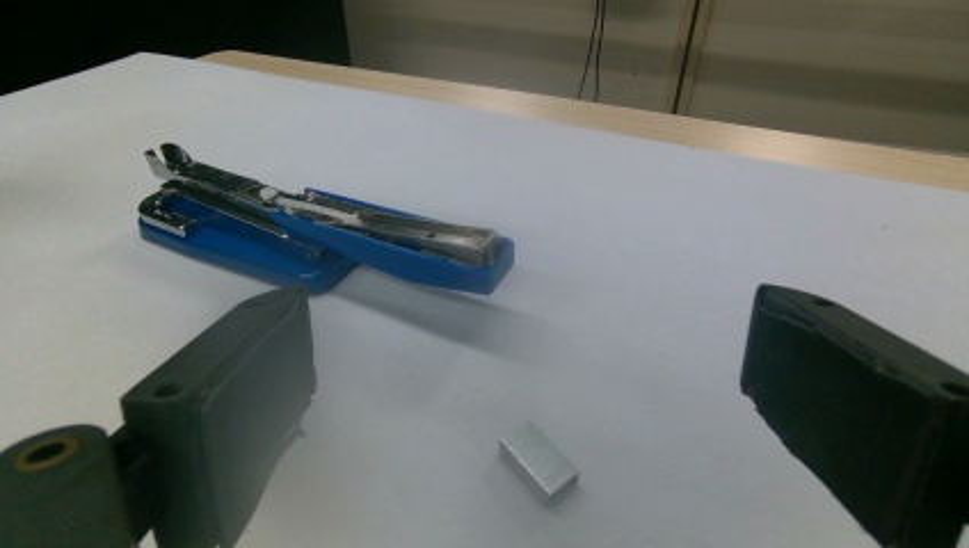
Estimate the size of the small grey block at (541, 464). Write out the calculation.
Real size ≈ 2.4 cm
Edges: (513, 434), (566, 491)
Size in the image = √((566 - 513)² + (491 - 434)²) = 78 px
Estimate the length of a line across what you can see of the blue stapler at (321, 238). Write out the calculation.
Real size ≈ 4.4 cm
Edges: (308, 287), (333, 195)
Size in the image = √((333 - 308)² + (287 - 195)²) = 95 px
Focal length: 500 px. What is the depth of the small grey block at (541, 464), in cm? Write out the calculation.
Distance = focal length · real size / size in the image = 500 · 2.4 / 78 = 15.4 cm
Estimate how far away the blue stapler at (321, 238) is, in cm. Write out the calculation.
Distance = focal length · real size / size in the image = 500 · 4.4 / 95 = 23.2 cm
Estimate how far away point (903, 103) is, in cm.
114.6
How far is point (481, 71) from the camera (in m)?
1.503
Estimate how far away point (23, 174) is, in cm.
33.5
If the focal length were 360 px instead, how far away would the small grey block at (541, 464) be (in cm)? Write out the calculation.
Distance = focal length · real size / size in the image = 360 · 2.4 / 78 = 11.1 cm
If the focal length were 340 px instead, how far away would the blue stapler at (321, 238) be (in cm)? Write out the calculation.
Distance = focal length · real size / size in the image = 340 · 4.4 / 95 = 15.7 cm
